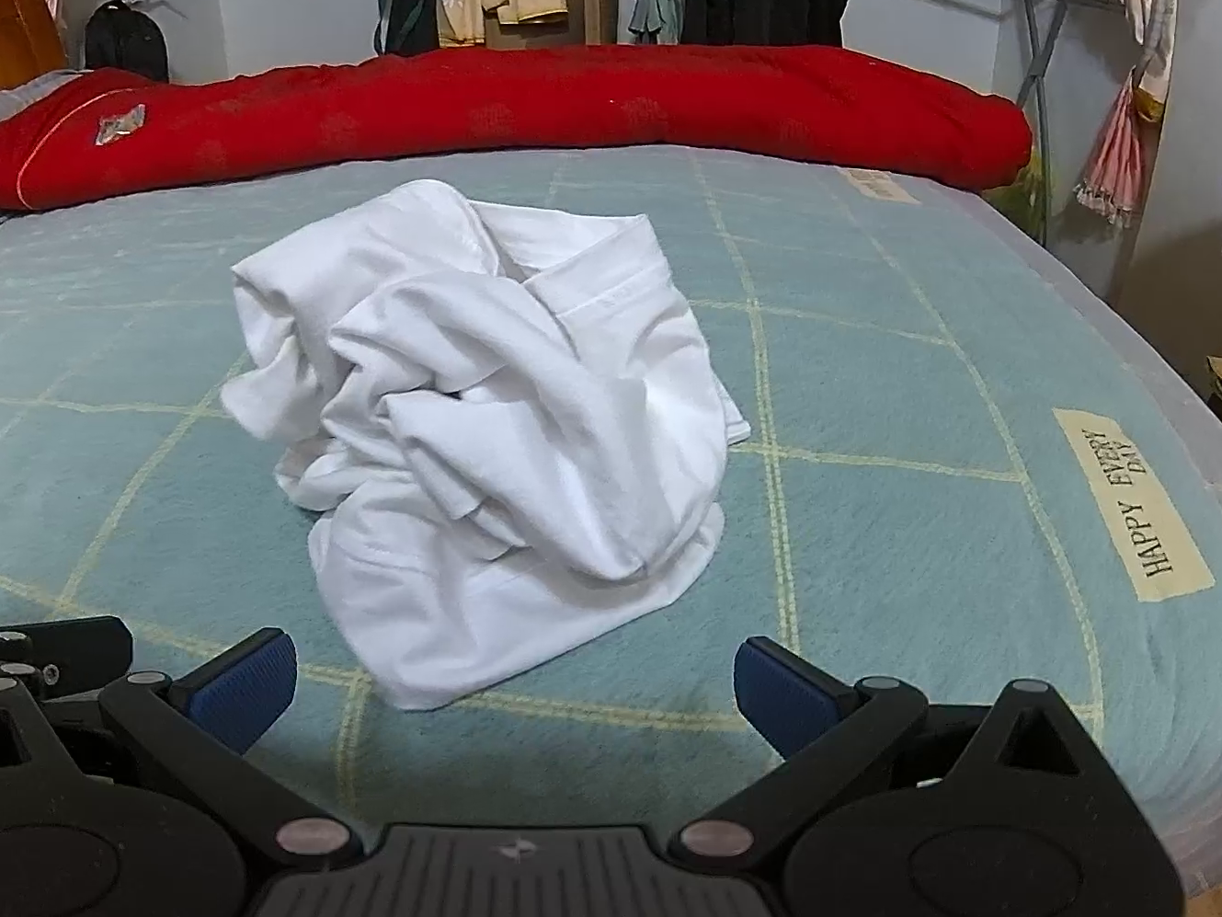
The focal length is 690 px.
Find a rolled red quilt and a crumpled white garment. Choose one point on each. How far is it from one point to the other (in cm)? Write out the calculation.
Rolled red quilt: at (505, 125), depth: about 78.1 cm
Crumpled white garment: at (505, 438), depth: about 22.2 cm
Offset in the image plane: about 43.7 cm
Depth offset = 78.1 - 22.2 = 55.9 cm
Straight-line distance = sqrt(offset in the image plane^2 + depth offset^2) = sqrt(43.7^2 + 55.9^2) = 71.0 cm
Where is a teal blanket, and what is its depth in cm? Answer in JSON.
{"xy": [82, 438], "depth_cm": 37.7}
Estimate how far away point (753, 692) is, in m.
0.129
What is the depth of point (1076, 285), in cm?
53.5
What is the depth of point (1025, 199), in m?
1.753
